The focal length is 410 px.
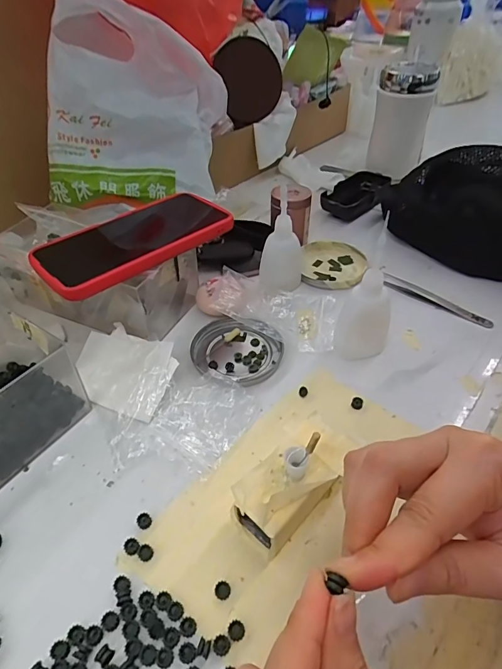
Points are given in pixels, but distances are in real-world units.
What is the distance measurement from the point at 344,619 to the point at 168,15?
576 millimetres

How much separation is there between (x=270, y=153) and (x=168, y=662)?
595 mm

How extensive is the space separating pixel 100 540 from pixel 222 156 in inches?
20.14

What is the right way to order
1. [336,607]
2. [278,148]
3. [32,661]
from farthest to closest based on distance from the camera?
1. [278,148]
2. [32,661]
3. [336,607]

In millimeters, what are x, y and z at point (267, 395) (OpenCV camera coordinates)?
(13, 49, 329)

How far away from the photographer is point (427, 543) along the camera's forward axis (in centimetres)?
15.6

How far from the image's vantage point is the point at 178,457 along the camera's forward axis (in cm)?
28.7

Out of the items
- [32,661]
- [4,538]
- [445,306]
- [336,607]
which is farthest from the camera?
[445,306]

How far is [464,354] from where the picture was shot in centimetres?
36.1

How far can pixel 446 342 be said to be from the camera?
0.37 m

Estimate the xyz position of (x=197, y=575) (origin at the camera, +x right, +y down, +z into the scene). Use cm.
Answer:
(-3.1, 13.9, 23.8)

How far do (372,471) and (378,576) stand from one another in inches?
1.49

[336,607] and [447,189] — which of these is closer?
[336,607]

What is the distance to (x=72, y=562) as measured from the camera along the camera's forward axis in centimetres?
24.4

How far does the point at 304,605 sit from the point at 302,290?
314 mm

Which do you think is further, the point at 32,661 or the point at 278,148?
the point at 278,148

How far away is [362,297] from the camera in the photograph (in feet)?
1.04

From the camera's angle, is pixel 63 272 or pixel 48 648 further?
pixel 63 272

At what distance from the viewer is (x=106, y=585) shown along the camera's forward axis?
0.23 metres

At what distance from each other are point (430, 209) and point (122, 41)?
37.2 cm

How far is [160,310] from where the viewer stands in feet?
1.22

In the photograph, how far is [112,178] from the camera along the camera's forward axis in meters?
0.47

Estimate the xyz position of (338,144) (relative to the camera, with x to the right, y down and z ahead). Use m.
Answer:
(0.152, -0.330, 0.716)
